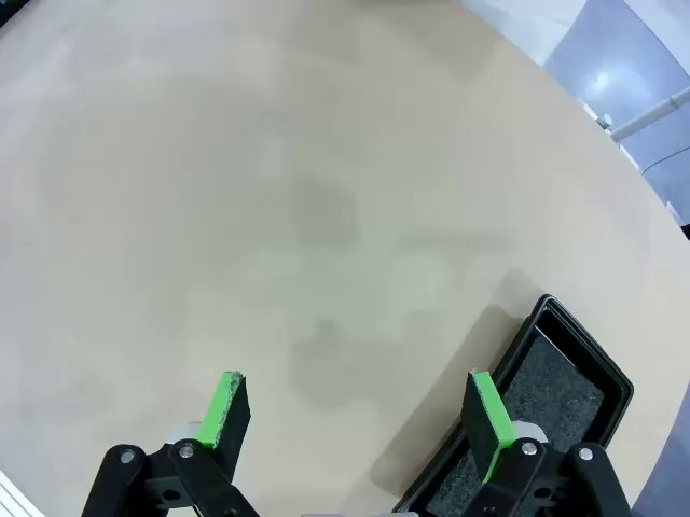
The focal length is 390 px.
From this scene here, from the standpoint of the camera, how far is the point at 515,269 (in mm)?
278

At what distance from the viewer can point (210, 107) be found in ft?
0.85

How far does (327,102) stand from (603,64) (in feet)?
5.77

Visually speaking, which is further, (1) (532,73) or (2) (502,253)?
(1) (532,73)

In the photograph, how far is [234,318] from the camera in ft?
0.79

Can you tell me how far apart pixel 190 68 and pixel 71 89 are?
0.11 meters

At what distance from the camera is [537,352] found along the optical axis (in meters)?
0.26

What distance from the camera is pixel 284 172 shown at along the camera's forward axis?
259 mm

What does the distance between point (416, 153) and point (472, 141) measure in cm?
5.2

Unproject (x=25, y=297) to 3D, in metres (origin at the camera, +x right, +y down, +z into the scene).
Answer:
(-0.237, 0.023, 0.214)

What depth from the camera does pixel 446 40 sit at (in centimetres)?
30.3

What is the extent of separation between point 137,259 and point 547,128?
354 millimetres

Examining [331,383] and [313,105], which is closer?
[331,383]

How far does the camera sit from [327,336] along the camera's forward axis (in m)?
0.25

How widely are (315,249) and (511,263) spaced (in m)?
0.15

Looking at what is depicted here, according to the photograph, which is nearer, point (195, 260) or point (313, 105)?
point (195, 260)

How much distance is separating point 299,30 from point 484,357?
29.8 centimetres

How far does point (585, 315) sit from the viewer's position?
284 mm

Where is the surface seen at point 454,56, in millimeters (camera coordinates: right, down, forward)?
(96, -188, 301)

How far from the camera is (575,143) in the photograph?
311 millimetres

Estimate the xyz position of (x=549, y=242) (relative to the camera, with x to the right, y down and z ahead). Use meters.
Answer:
(0.166, -0.019, 0.287)
